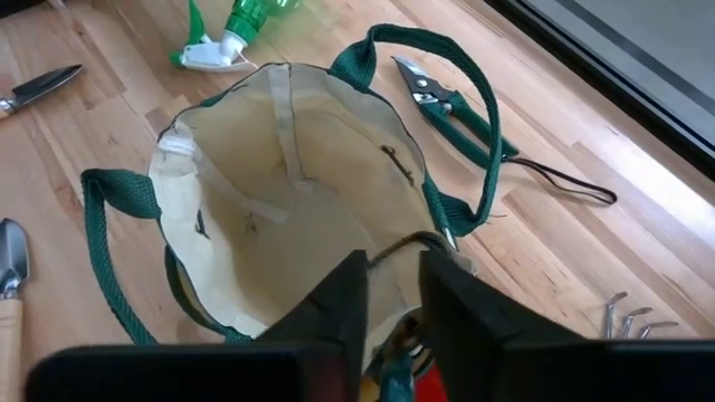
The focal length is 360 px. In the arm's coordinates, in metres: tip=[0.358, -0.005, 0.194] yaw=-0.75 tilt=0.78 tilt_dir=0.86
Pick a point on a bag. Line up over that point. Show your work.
Bag: at (286, 183)
Where the gripper would land: (386, 327)
Offset right in the picture ~ -0.081 m
Offset up in the picture ~ 0.109 m
Picture right, in the arm's axes = (cos(yaw), sin(yaw)) = (cos(-0.75), sin(-0.75)) = (0.732, -0.682)
Picture up, in the arm's axes = (-sin(yaw), cos(yaw)) = (0.682, 0.732)
Move = offset right * picture right + offset up * picture up = -0.081 * (0.732, -0.682) + 0.109 * (0.682, 0.732) = (0.015, 0.135) m
Target = tip + move = (0.358, -0.005) + (0.015, 0.135) = (0.373, 0.130) m
Length of the move = sqrt(0.015**2 + 0.135**2) = 0.136 m
Lined up already (within 0.02 m)? 0.136 >= 0.02, so no
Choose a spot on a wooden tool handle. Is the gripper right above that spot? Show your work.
Wooden tool handle: at (11, 306)
Where the gripper would land: (386, 327)
Offset right in the picture ~ -0.297 m
Offset up in the picture ~ 0.013 m
Picture right, in the arm's axes = (cos(yaw), sin(yaw)) = (cos(-0.75), sin(-0.75)) = (0.732, -0.682)
Picture up, in the arm's axes = (-sin(yaw), cos(yaw)) = (0.682, 0.732)
Move = offset right * picture right + offset up * picture up = -0.297 * (0.732, -0.682) + 0.013 * (0.682, 0.732) = (-0.209, 0.212) m
Target = tip + move = (0.358, -0.005) + (-0.209, 0.212) = (0.149, 0.207) m
Length of the move = sqrt((-0.209)**2 + 0.212**2) = 0.298 m
Lined up (within 0.02 m)? 0.298 >= 0.02, so no
